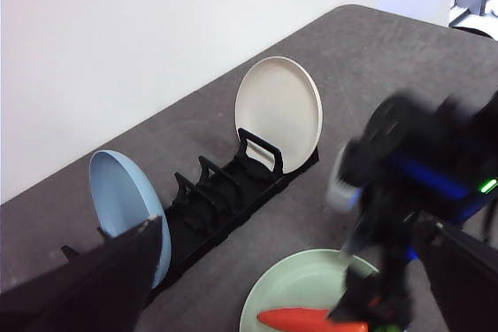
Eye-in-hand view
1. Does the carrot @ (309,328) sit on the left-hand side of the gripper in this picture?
No
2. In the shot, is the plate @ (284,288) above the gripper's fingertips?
No
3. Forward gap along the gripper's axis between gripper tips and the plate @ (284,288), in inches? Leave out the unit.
13.1
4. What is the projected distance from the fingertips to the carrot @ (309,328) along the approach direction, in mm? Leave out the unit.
266
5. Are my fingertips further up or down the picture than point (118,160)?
Down
